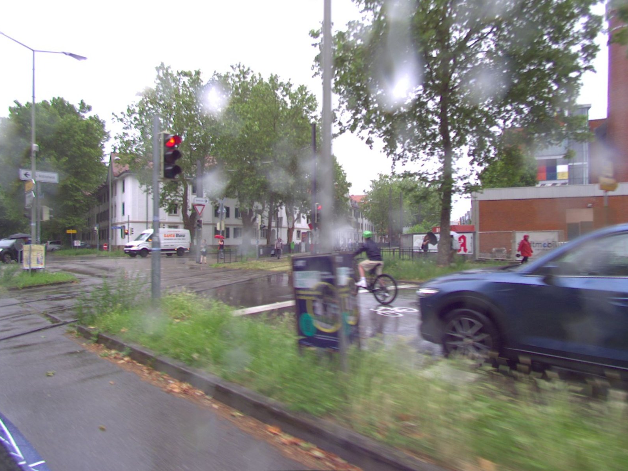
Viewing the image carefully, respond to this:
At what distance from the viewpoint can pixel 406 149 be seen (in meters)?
19.8

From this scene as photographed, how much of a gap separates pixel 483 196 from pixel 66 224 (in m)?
51.8

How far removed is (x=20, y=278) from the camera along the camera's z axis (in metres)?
12.7

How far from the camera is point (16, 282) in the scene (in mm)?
12232

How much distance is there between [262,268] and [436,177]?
9.27 meters

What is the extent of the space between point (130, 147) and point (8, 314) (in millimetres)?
35441

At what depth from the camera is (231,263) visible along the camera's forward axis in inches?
879

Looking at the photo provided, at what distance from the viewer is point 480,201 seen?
28624mm

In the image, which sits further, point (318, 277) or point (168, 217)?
point (168, 217)

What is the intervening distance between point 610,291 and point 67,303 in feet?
32.7

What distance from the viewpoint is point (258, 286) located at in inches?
460

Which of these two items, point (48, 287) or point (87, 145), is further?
point (87, 145)

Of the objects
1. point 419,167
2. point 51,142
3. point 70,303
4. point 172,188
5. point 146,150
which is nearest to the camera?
point 70,303

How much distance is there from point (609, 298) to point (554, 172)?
174 feet

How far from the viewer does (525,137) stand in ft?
60.3

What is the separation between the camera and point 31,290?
11473mm

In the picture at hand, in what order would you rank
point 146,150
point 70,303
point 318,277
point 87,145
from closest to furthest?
point 70,303
point 318,277
point 146,150
point 87,145

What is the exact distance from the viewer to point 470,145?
1915 cm

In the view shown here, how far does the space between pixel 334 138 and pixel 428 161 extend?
42.1 feet

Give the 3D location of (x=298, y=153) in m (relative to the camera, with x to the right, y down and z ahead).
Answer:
(-1.53, -7.71, 37.97)

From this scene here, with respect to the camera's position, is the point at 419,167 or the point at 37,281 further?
the point at 419,167

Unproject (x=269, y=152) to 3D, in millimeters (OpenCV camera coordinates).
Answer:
(-3510, -6327, 30911)

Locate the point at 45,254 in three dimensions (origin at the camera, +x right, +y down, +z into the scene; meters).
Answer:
(-10.01, 0.67, 14.67)
